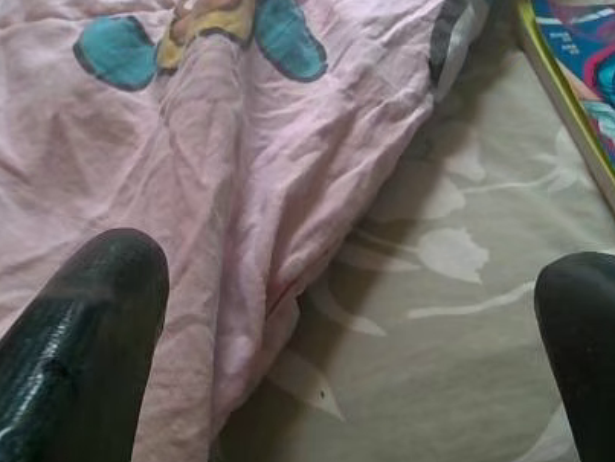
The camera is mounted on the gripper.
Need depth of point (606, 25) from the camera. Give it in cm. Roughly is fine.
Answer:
35
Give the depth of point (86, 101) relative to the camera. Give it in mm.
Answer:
256
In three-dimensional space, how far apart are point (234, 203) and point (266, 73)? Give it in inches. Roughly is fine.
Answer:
3
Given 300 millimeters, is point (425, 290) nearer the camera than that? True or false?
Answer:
true
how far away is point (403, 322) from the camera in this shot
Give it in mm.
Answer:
240
